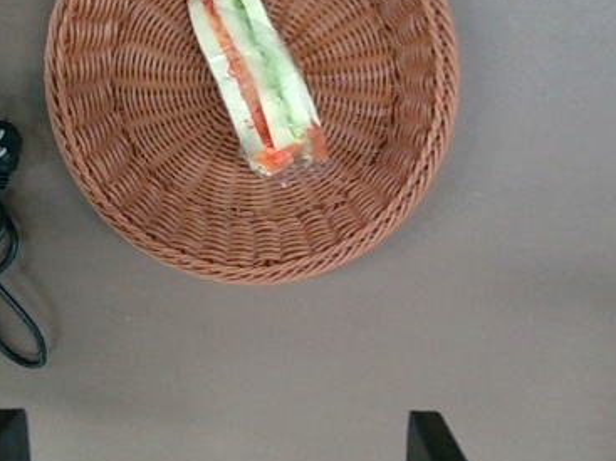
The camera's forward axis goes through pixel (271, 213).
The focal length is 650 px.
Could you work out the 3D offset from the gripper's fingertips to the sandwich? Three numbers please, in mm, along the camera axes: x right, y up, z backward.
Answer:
(4, 138, -252)
